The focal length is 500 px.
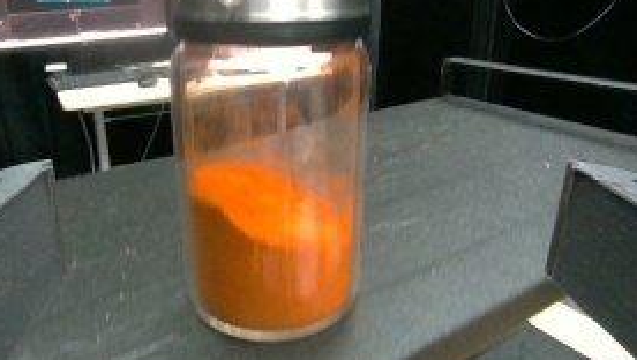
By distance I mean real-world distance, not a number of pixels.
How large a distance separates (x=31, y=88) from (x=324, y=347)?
1811 millimetres

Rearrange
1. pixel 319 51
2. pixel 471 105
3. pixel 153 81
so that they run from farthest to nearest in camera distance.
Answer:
pixel 153 81
pixel 471 105
pixel 319 51

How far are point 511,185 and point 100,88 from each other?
1.231 m

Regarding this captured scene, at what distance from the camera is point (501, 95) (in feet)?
5.026

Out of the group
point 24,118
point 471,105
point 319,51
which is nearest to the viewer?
point 319,51

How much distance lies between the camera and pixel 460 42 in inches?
60.97

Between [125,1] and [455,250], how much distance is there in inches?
58.97

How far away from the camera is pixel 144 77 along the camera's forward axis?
1.360m

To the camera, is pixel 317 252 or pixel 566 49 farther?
pixel 566 49

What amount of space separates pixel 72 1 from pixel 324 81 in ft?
4.941

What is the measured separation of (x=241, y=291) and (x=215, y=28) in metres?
0.067

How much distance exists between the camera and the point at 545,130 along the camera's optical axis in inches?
12.60

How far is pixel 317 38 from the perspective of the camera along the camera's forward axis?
0.365 ft

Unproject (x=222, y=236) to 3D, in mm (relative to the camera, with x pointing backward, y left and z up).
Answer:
(-126, 24, -14)

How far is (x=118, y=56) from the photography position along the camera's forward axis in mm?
1567

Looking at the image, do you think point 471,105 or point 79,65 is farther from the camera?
point 79,65

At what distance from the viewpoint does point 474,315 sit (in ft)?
0.506

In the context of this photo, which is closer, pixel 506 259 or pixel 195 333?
pixel 195 333

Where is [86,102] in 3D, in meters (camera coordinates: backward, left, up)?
(-1.159, 0.568, 0.189)

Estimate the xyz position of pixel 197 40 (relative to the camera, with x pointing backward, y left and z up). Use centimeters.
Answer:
(-11.3, 2.8, 3.3)

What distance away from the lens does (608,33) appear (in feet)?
4.077

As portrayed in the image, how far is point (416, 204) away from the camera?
0.733 ft

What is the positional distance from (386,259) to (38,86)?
5.850 feet
